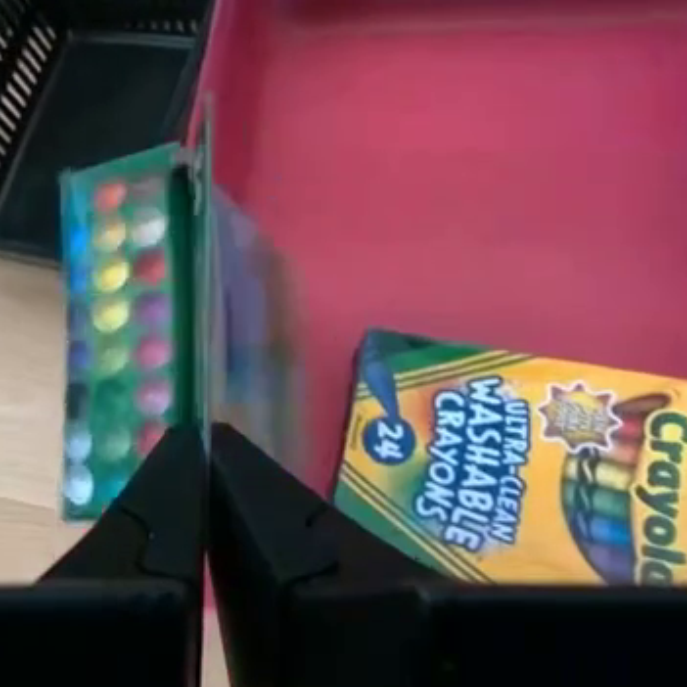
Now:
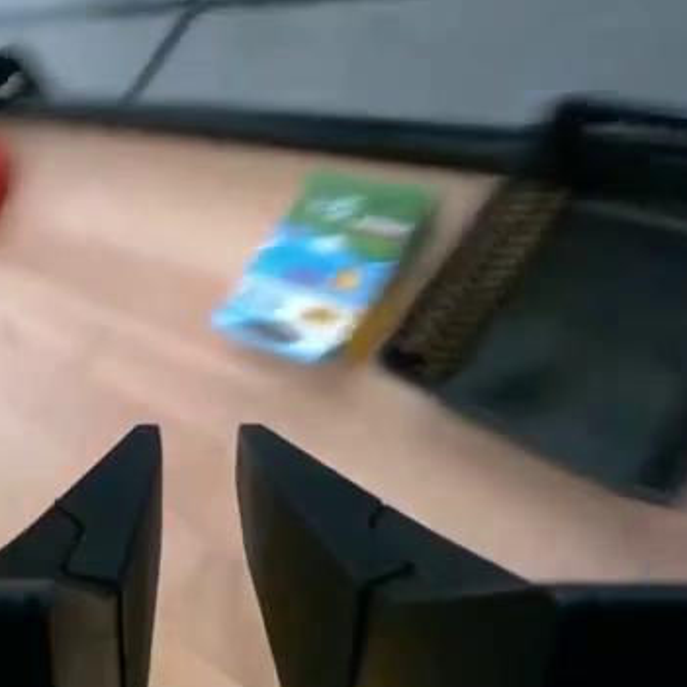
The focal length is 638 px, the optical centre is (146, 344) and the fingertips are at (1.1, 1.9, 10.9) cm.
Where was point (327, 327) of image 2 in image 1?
out of view
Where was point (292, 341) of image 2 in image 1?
out of view
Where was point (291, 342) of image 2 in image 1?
out of view
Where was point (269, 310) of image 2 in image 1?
out of view
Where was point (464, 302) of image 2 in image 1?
out of view
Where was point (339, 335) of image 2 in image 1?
out of view
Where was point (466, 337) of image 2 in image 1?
out of view
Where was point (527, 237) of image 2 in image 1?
[24, 72]
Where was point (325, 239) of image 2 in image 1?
out of view
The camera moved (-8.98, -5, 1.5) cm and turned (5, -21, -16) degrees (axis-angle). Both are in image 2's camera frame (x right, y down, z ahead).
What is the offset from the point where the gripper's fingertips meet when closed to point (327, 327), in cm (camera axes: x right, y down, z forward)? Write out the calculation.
Match in image 1: out of view, so can't triangulate
Estimated depth ≈ 31.4 cm
Right of the camera = (x − centre x) × depth / focal length = (327 − 146) × 31.4 / 638 = 8.9 cm
Down from the camera = (y − centre y) × depth / focal length = (327 − 344) × 31.4 / 638 = -0.8 cm
From the fingertips = (right, down, depth) − fingertips = (8.9, -0.8, 31.4) − (1.1, 1.9, 10.9) = (7.8, -2.7, 20.5) cm
Is that point where the fingertips would close? no
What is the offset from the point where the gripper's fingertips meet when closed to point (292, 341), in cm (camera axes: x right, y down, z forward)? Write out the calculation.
Match in image 1: out of view, so can't triangulate
Estimated depth ≈ 31.8 cm
Right of the camera = (x − centre x) × depth / focal length = (292 − 146) × 31.8 / 638 = 7.3 cm
Down from the camera = (y − centre y) × depth / focal length = (341 − 344) × 31.8 / 638 = -0.1 cm
From the fingertips = (right, down, depth) − fingertips = (7.3, -0.1, 31.8) − (1.1, 1.9, 10.9) = (6.2, -2.0, 20.9) cm
Is that point where the fingertips would close? no
